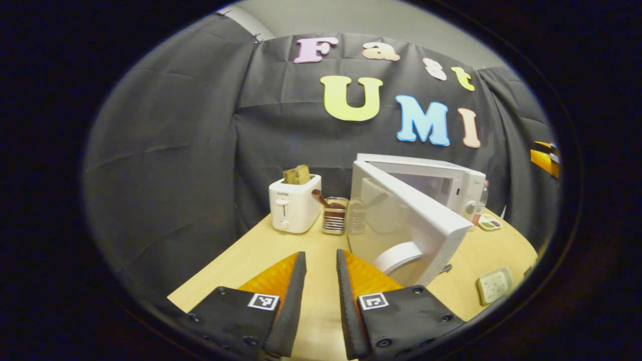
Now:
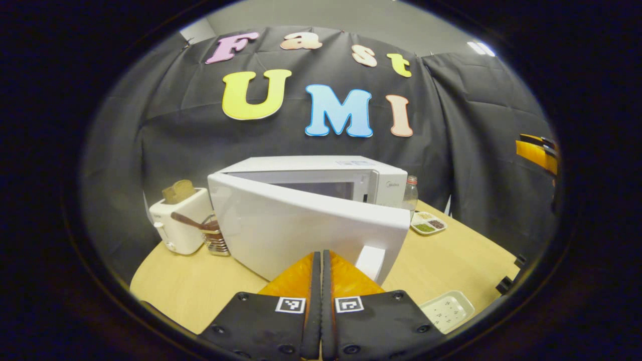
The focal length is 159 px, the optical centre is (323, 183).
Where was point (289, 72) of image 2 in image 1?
[380, 81]
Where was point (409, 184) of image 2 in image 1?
[484, 185]
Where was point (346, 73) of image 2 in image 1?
[424, 86]
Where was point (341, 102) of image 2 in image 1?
[424, 113]
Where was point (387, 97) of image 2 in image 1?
[459, 110]
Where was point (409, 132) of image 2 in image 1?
[478, 144]
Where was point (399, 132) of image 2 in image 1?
[470, 143]
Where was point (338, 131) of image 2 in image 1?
[423, 138]
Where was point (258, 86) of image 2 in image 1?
[354, 91]
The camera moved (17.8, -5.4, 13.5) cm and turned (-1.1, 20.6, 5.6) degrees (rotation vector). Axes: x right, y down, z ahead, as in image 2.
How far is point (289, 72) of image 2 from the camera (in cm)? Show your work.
Same point in image 1: (380, 81)
Lens distortion: too large to triangulate
Depth ≈ 62.9 cm
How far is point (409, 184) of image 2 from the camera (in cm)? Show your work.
Same point in image 1: (484, 185)
Lens distortion: too large to triangulate
Depth ≈ 42.6 cm
